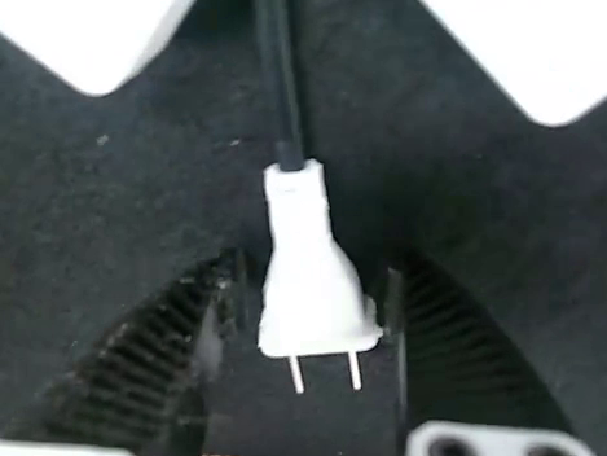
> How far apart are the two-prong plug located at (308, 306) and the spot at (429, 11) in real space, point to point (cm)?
Around 5.8 centimetres
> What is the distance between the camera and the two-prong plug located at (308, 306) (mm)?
Around 115 millimetres
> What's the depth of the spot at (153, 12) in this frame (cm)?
Around 7.1 centimetres
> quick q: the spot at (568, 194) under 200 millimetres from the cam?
Yes
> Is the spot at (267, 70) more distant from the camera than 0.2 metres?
No
